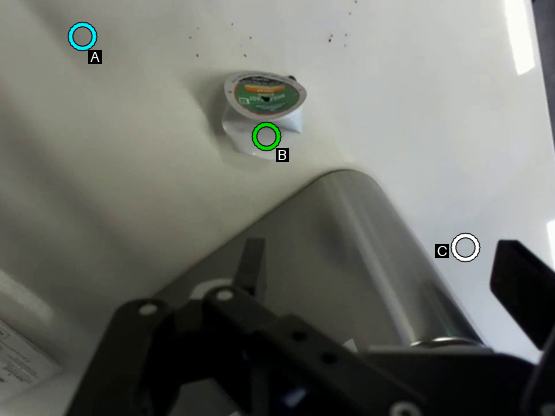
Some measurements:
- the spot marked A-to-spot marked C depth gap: 0.13 meters
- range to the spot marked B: 0.26 meters
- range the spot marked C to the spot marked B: 0.23 meters
